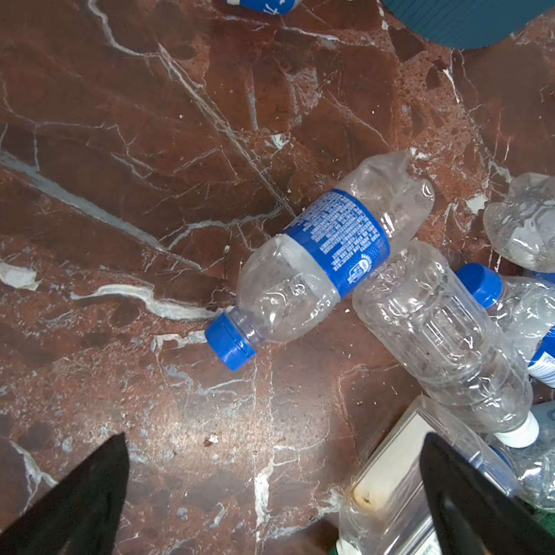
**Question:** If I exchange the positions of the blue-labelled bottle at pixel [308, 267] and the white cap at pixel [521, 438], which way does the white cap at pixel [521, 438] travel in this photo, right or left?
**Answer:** Left.

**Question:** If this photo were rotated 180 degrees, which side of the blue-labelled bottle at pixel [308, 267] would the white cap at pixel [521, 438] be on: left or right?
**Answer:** Left.

